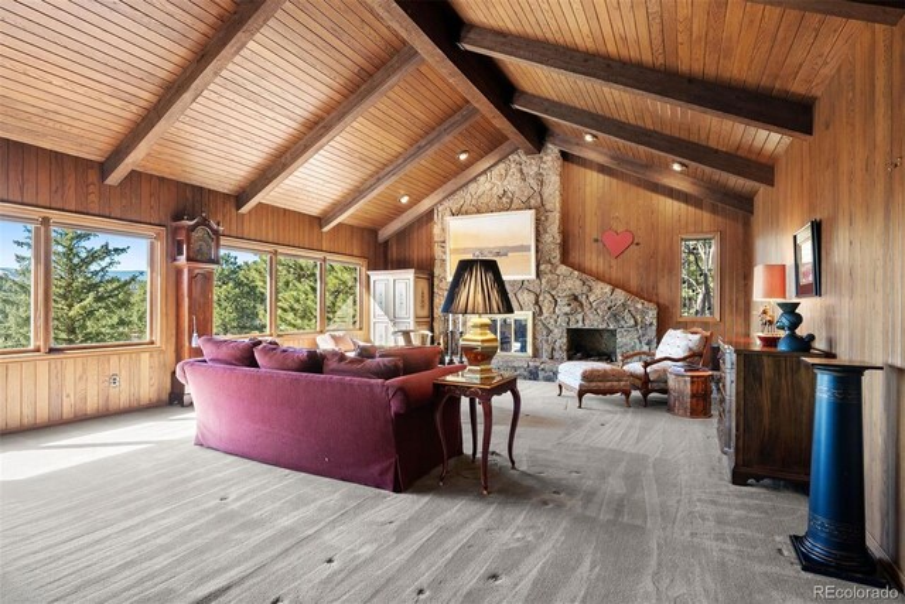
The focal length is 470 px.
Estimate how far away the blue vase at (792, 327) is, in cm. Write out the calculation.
Edge pixels: (795, 301), (795, 352)
Actual size ≈ 33.7 cm
Size in the image = 352 - 301 = 51 px
Depth = focal length · actual size / size in the image = 470 · 33.7 / 51 = 310.6 cm
